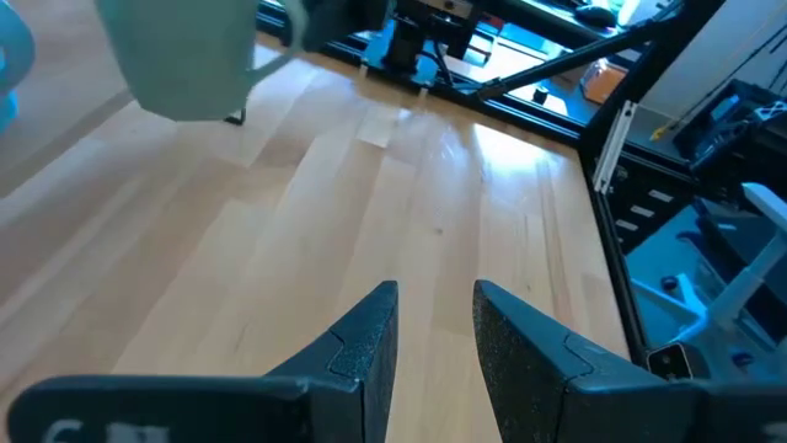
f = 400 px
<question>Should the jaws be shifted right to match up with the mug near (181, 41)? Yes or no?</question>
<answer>no</answer>
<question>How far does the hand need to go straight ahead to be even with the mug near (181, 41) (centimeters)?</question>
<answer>13.1</answer>
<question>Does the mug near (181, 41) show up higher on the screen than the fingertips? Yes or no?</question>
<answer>yes</answer>
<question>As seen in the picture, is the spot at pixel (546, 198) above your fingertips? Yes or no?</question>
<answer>yes</answer>
